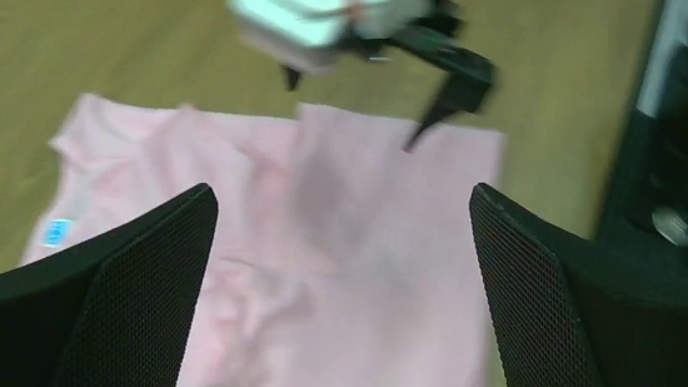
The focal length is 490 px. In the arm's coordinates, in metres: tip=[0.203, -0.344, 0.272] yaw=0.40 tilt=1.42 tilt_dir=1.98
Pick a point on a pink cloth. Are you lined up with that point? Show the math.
Pink cloth: at (342, 316)
Where the gripper would land, going straight down: (371, 333)
Offset right in the picture: about -0.023 m
Offset up in the picture: about 0.013 m
Picture right, in the arm's axes = (cos(yaw), sin(yaw)) = (cos(0.40), sin(0.40)) = (0.921, 0.389)
Picture up, in the arm's axes = (-sin(yaw), cos(yaw)) = (-0.389, 0.921)
Move = offset right * picture right + offset up * picture up = -0.023 * (0.921, 0.389) + 0.013 * (-0.389, 0.921) = (-0.026, 0.003) m
New position = tip + move = (0.203, -0.344) + (-0.026, 0.003) = (0.177, -0.341) m
Distance to move = sqrt((-0.026)^2 + 0.003^2) = 0.026 m
Lined up (within 0.02 m)? 0.026 >= 0.02, so no
